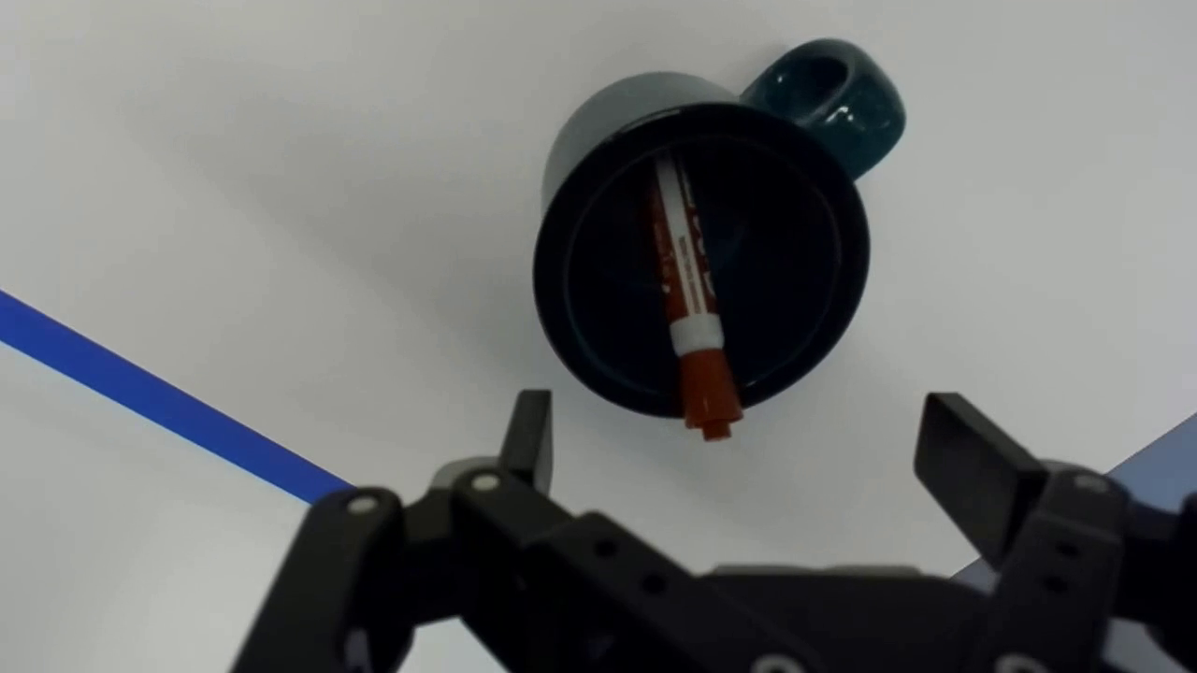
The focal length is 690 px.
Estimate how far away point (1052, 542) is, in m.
0.092
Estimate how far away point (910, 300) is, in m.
0.320
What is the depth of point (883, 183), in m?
0.290
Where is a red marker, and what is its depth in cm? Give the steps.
Location: (687, 266)
Edge pixels: (666, 305), (713, 294)
Span in the image = sqrt((713 - 666)**2 + (305 - 294)**2) = 48 px
Physical span ~ 1.6 cm
Distance from the camera = focal length * physical span / span in the image = 690 * 1.6 / 48 = 23.0 cm
